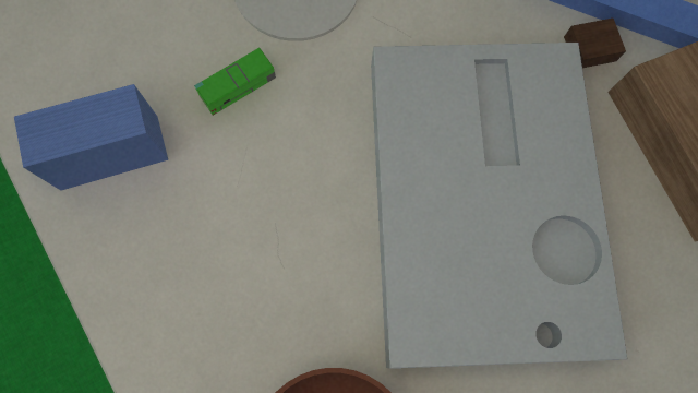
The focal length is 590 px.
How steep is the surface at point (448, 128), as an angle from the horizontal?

0 degrees.

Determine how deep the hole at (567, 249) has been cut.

0.009 metres.

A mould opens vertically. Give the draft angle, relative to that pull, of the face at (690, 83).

90 degrees.

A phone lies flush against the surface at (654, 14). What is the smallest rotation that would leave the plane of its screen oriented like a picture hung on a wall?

90 degrees.

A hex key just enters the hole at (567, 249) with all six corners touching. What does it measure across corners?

0.045 metres.

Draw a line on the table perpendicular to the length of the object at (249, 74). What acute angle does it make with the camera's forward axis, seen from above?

34 degrees.

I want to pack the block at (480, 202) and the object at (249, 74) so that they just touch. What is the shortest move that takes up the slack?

0.072 metres.

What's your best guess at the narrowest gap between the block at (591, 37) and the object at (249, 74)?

0.224 metres.

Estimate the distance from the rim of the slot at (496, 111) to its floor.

0.007 metres.

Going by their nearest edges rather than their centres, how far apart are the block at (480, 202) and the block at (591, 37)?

0.007 metres.

